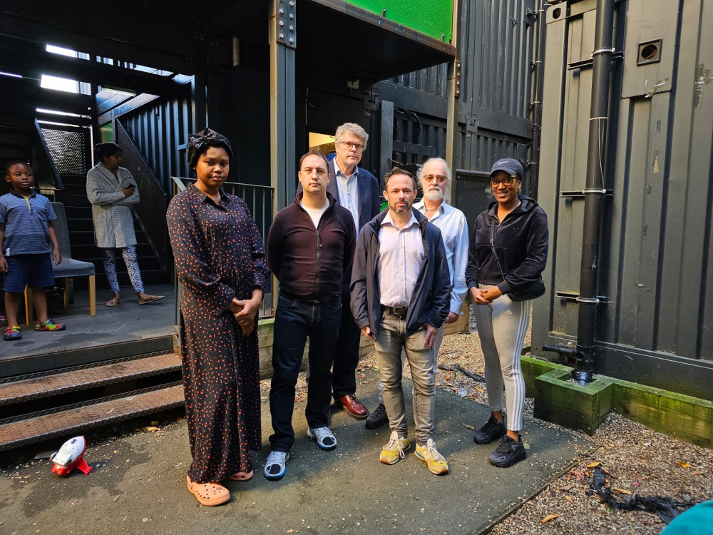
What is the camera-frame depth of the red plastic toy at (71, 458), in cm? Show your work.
Edges: (84, 437), (84, 474)
Physical size across the view ≈ 22.4 cm
Apparent size = 474 − 437 = 37 px
Focal length ≈ 450 px
Distance from the camera = focal length × physical size ÷ apparent size = 450 × 22.4 ÷ 37 = 272.4 cm
